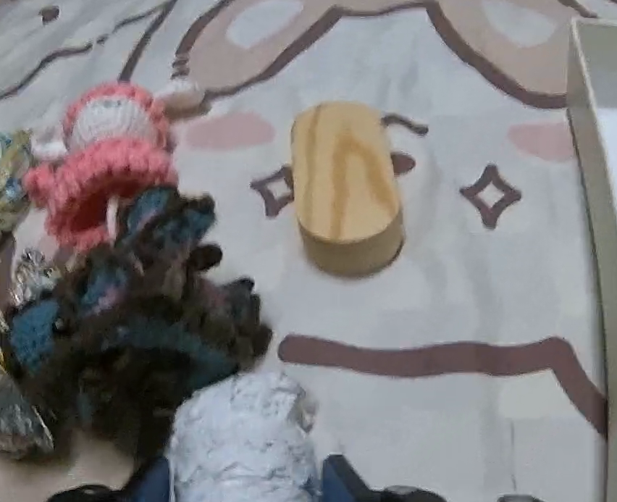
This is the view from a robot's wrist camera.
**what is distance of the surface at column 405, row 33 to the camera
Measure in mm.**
318

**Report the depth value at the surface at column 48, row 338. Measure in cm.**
15.6

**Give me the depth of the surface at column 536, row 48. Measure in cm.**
28.8

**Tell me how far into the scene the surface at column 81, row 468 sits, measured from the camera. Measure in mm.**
184

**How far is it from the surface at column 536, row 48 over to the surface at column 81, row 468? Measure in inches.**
12.7

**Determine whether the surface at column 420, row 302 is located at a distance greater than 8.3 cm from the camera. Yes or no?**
yes

